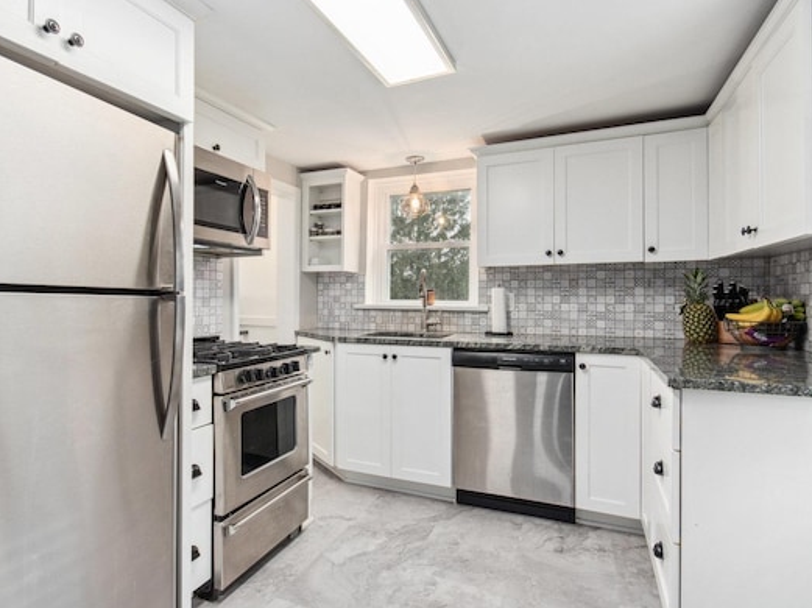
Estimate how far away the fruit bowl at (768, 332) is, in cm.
232.8
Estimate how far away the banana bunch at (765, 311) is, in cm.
236.0
